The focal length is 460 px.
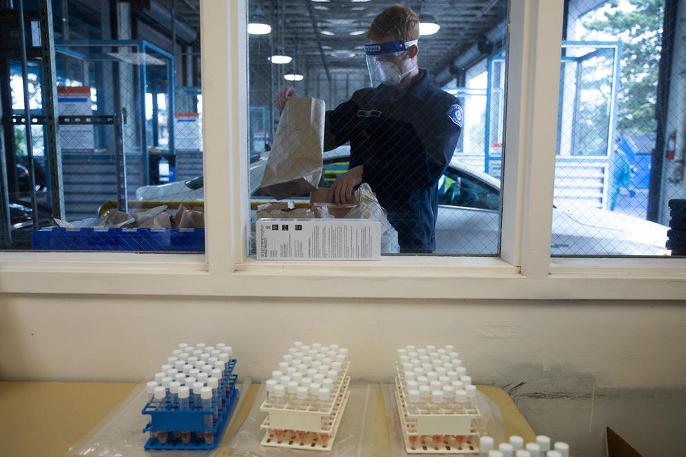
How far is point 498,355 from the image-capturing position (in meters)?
1.23

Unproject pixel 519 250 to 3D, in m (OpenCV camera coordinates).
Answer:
(0.47, 0.06, 1.22)

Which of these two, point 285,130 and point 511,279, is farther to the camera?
point 285,130

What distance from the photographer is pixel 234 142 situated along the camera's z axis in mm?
1202

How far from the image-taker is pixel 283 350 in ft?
4.03

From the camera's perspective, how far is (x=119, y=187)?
8.42 ft

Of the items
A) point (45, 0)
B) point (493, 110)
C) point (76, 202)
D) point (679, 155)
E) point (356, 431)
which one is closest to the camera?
point (356, 431)

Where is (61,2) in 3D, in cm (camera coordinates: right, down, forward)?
(-292, -235, 475)

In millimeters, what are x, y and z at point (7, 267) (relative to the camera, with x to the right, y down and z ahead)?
(-914, 105, 1245)

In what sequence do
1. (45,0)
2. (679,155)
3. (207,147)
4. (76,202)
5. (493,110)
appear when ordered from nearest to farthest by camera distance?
(207,147)
(493,110)
(679,155)
(45,0)
(76,202)

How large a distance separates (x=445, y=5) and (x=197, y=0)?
2.50ft

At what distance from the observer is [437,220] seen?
1.52 metres

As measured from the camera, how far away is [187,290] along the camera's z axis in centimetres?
119

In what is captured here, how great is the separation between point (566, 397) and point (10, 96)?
290cm

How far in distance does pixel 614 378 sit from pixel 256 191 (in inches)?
45.5

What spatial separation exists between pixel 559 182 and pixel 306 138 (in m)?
0.76

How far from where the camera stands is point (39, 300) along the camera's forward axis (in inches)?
48.4

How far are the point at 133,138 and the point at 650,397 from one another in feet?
11.9

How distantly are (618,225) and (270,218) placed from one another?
1148 millimetres

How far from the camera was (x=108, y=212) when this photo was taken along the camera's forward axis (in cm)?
162

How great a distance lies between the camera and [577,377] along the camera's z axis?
4.08ft

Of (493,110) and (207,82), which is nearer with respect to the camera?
(207,82)

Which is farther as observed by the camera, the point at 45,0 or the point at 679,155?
the point at 45,0
